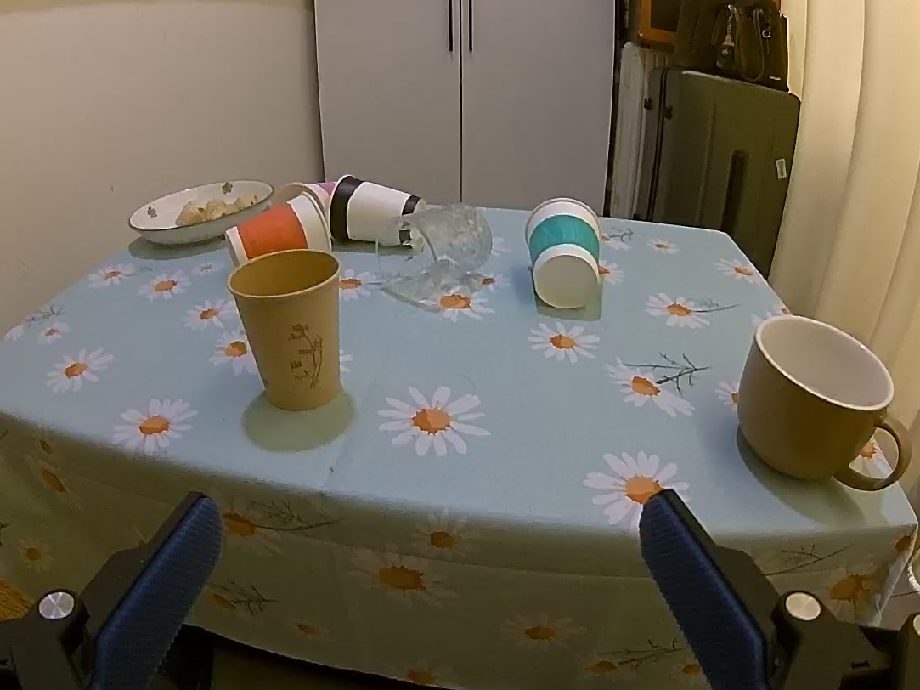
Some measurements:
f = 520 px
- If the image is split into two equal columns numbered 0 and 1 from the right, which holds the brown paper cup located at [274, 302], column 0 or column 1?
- Column 1.
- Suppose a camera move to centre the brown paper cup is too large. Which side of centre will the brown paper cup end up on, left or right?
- Right.
